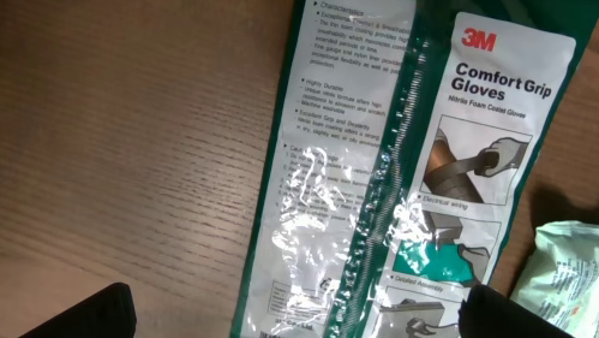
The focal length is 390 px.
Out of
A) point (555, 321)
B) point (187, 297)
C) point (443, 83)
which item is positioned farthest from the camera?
point (187, 297)

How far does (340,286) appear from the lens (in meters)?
0.213

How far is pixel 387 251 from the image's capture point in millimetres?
204

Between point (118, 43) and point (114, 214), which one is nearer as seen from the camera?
point (118, 43)

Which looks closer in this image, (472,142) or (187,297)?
(472,142)

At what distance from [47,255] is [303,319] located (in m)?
0.160

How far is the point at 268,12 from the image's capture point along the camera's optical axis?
192 mm

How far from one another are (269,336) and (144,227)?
0.316 ft

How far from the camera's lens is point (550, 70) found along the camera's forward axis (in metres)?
0.184

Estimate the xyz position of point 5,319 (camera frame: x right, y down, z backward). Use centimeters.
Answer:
(-19.2, 9.8, -24.9)

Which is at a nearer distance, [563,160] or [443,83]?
[443,83]

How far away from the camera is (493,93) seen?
0.184 meters

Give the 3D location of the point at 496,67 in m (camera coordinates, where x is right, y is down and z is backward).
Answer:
(0.092, -0.047, -0.182)

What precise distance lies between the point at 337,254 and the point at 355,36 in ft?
0.362

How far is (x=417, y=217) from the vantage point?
0.650 ft

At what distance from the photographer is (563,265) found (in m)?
0.197

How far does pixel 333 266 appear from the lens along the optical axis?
21.0 cm

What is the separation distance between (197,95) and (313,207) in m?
0.084

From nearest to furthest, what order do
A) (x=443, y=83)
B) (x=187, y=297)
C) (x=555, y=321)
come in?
(x=443, y=83) → (x=555, y=321) → (x=187, y=297)

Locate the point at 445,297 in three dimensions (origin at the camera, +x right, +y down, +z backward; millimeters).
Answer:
(79, 69, -210)

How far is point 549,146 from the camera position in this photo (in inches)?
8.08

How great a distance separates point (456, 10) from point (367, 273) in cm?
13.6

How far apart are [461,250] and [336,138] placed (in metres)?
0.088
